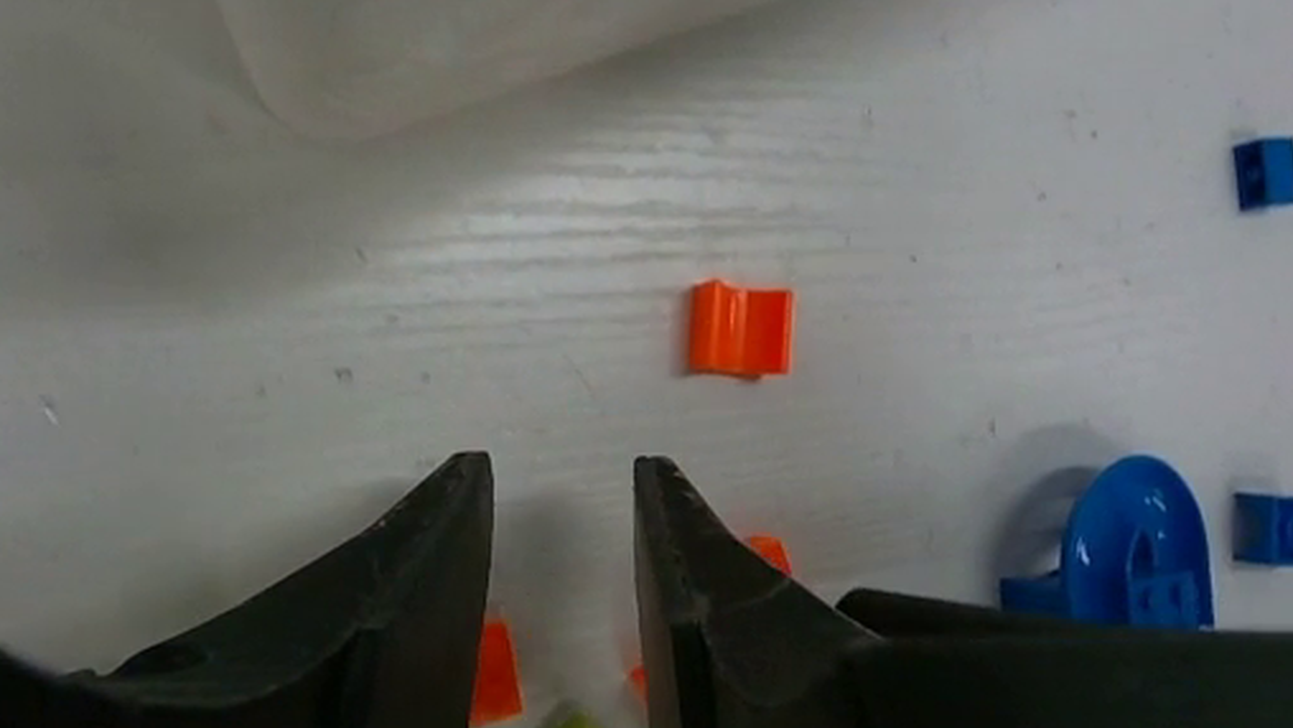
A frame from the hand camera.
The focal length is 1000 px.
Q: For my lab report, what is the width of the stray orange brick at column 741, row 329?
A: 1.8 centimeters
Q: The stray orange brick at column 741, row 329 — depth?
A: 18.2 centimeters
